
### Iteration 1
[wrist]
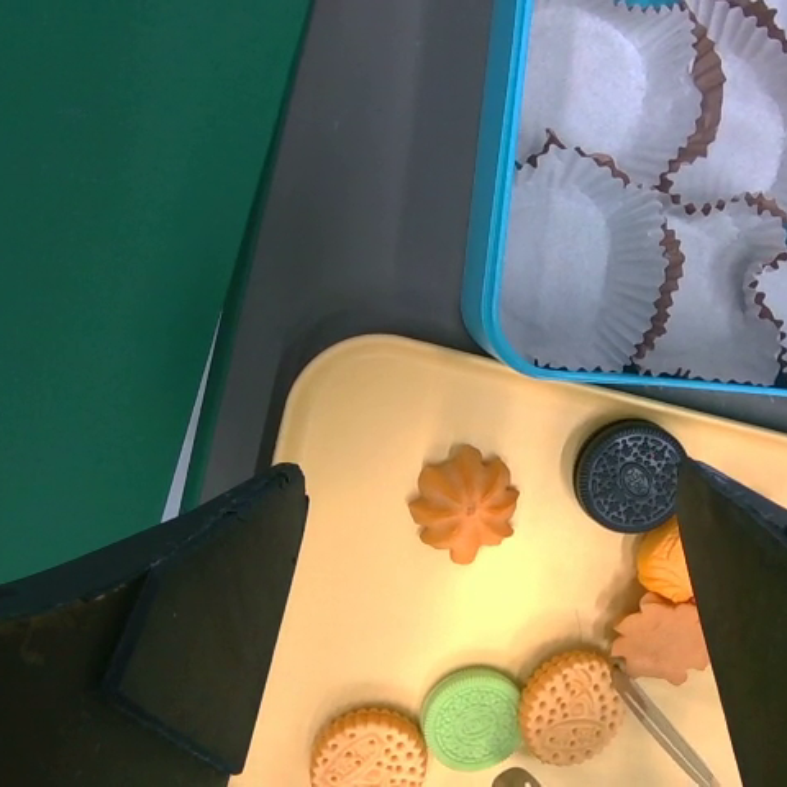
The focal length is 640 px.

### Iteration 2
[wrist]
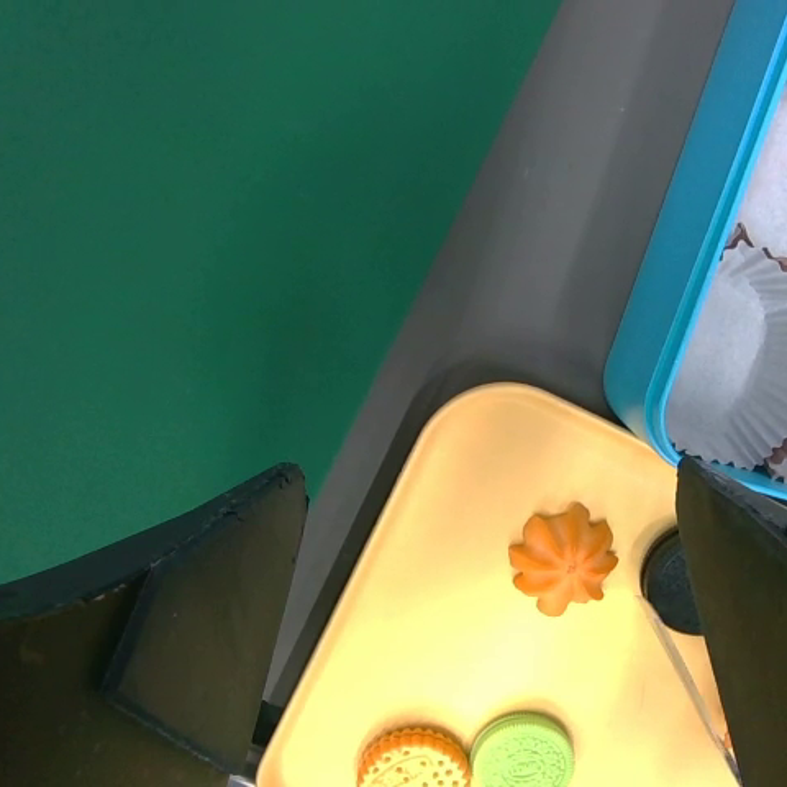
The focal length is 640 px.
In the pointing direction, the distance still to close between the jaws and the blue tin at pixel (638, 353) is 6.5 centimetres.
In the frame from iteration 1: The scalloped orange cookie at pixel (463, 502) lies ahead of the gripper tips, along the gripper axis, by 4.5 centimetres.
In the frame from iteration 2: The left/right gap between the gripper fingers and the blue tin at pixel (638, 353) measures 4.9 centimetres right.
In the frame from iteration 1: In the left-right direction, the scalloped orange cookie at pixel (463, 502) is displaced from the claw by 0.9 centimetres left.
